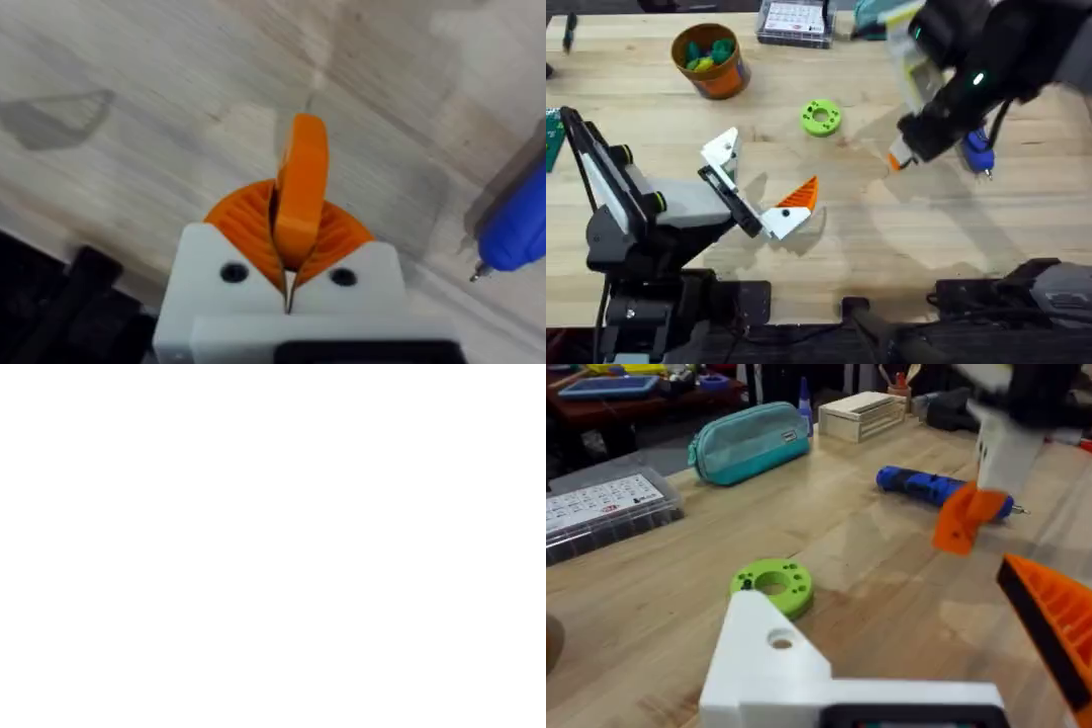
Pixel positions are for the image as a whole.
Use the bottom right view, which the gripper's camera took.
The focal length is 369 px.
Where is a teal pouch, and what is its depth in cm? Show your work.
Location: (749, 439)
Opposite edges: (736, 413), (761, 472)
Span in the image = √((761 − 736)² + (472 − 413)²) = 64 px
Physical span ≈ 10.2 cm
Distance = focal length × physical span / span in the image = 369 × 10.2 / 64 = 58.8 cm
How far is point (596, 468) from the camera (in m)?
1.457
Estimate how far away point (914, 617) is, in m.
0.390
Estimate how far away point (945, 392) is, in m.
0.870
